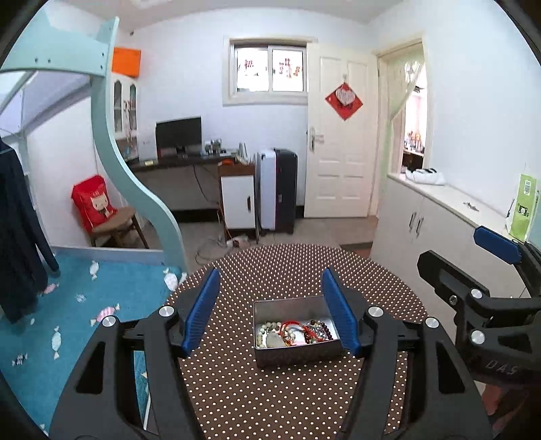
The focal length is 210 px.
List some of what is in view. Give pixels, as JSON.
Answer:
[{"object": "dotted table", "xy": [271, 399]}]

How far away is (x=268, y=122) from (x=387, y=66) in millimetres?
1608

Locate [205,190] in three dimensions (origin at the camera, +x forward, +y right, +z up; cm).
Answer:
(226.8, -73.9, 31.2)

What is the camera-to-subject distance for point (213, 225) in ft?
7.418

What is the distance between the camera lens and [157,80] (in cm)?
162.9

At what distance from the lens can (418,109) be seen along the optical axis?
3.374 metres

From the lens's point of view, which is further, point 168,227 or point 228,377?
point 168,227

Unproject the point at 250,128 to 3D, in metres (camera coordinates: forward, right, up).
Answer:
(2.012, -0.212, 0.929)

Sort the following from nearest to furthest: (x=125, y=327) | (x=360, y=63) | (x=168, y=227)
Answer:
(x=125, y=327) → (x=168, y=227) → (x=360, y=63)

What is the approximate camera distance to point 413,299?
0.364 meters

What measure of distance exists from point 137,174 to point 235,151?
129.2cm

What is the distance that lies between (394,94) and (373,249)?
1.733m

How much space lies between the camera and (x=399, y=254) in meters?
1.133

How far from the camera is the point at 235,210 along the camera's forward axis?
5.711 ft

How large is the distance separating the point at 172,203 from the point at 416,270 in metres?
2.485

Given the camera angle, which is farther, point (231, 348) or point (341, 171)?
point (341, 171)

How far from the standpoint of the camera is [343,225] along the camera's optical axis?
2257mm

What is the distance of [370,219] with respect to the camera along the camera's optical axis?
2.385m
